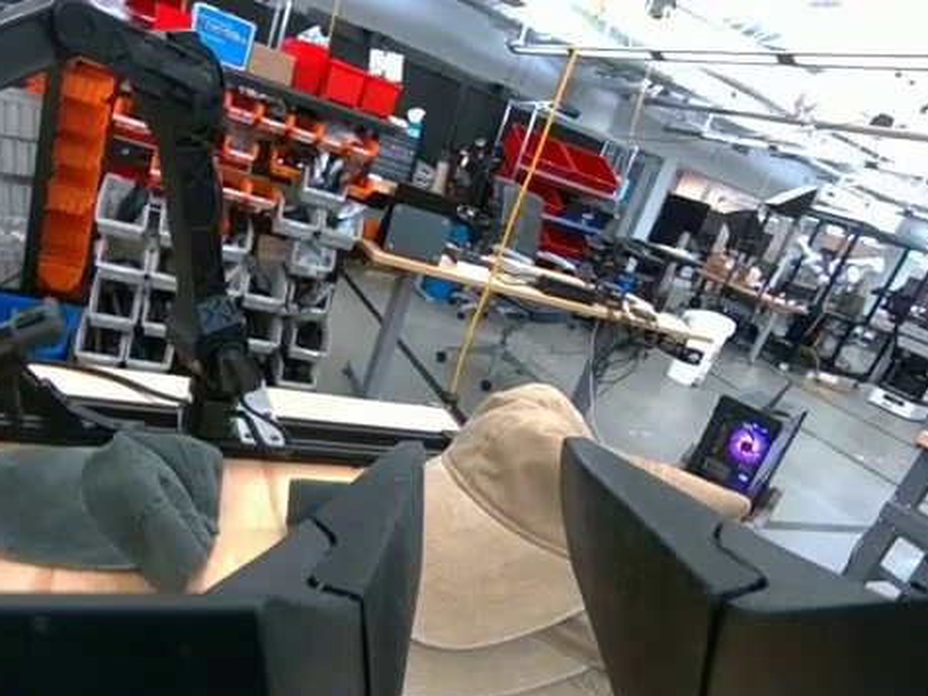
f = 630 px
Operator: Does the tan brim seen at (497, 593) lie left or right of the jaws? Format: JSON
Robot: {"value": "right"}
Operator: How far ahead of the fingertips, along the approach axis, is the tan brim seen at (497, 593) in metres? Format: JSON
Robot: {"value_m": 0.153}
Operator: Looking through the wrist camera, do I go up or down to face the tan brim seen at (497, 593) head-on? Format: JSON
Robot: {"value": "down"}
